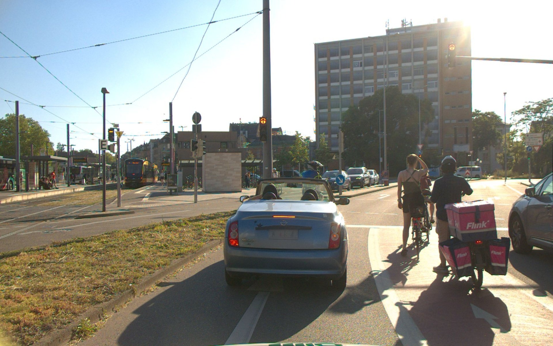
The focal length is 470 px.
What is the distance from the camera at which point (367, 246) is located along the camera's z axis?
951 cm

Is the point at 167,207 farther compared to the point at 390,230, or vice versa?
the point at 167,207

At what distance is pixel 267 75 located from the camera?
16442mm

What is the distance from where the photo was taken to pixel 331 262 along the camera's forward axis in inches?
223

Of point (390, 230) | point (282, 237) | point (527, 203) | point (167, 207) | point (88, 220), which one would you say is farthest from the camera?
point (167, 207)

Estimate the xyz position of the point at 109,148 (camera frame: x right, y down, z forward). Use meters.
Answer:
(-6.66, -0.81, 18.07)

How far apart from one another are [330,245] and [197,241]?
4352 millimetres

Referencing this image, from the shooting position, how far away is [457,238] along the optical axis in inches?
266

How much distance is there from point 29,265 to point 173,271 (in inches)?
88.0

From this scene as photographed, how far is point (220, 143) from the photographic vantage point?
72.5 m

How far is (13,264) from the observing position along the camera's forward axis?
709cm

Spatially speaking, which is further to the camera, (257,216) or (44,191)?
(44,191)

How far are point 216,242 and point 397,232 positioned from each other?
4.97 meters

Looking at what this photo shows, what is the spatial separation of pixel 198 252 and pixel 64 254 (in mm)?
2229

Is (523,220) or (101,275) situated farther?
(523,220)

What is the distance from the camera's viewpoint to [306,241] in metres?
5.75

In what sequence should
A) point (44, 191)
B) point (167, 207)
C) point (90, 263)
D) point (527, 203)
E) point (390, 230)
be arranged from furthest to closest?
point (44, 191) → point (167, 207) → point (390, 230) → point (527, 203) → point (90, 263)

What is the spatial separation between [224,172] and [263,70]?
739 inches

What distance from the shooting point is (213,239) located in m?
9.69

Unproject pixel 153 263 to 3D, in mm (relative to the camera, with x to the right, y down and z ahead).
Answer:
(-1923, 1331, 7011)

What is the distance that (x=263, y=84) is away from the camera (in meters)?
16.5

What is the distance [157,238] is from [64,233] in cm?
408

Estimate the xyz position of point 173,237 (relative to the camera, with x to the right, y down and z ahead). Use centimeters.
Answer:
(-221, 132, 957)
